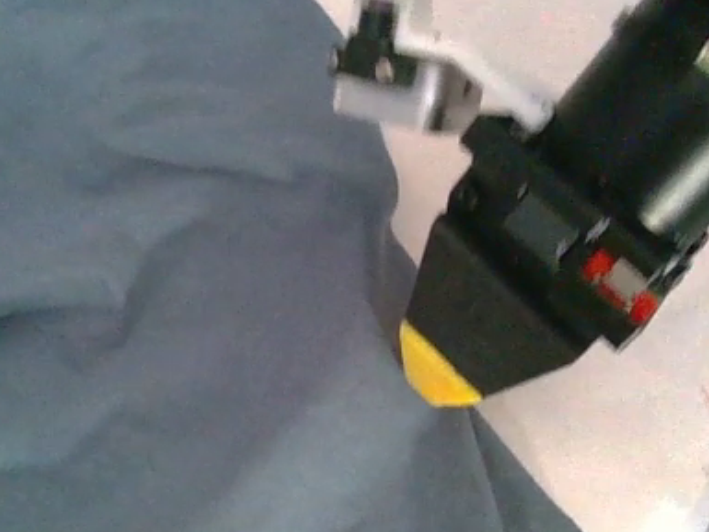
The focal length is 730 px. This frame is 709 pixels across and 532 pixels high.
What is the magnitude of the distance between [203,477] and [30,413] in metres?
0.071

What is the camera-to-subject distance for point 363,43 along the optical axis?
0.227 metres

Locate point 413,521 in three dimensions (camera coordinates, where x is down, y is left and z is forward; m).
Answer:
(0.097, -0.022, 0.268)

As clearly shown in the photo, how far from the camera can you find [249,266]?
12.41 inches

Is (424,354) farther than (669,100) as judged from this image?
Yes

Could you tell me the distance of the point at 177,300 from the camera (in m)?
0.303

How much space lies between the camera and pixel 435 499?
0.273 metres

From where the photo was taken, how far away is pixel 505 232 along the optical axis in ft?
0.625

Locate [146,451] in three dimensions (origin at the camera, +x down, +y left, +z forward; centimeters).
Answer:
(7.1, 7.9, 27.1)

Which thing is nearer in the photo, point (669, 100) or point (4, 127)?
point (669, 100)

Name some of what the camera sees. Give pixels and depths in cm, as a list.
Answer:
- cloth (105, 339): 29.2 cm

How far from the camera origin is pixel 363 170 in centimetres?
34.7

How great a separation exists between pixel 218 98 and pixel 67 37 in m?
0.082

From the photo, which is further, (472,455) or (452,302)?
(472,455)

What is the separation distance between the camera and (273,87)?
1.203ft

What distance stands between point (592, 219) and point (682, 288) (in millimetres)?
190

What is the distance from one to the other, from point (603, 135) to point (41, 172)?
0.248 metres

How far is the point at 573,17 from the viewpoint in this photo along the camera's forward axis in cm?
41.9
